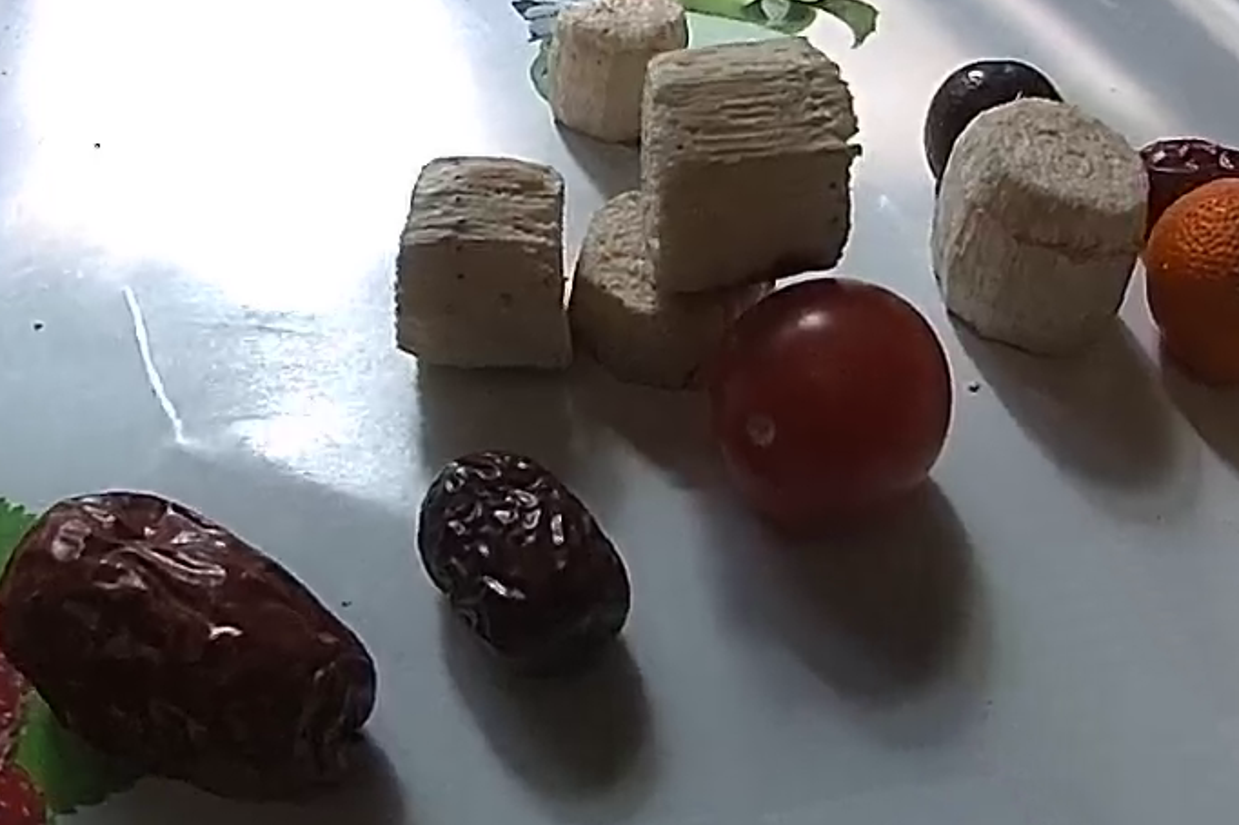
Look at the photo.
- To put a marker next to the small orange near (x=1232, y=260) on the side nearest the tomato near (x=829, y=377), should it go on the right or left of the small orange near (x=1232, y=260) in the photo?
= left
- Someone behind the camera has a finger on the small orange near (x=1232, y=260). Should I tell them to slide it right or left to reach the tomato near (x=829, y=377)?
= left
